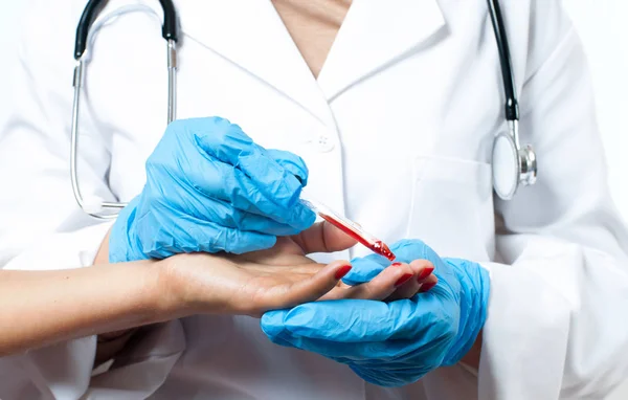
> To grasp the glass capillary tube at [350, 228], what opening width is needed (m)?
Roughly 0.008 m.
> What's the range from the camera to the blue latex glove at [393, 324] (m)?
Roughly 0.627 m.
> How much distance separates the camera from the glass capillary tube at [350, 228] (m)?
Roughly 0.665 m.
> What's the camera depth reading for the stethoscope chest piece (m)?
Roughly 0.756 m.
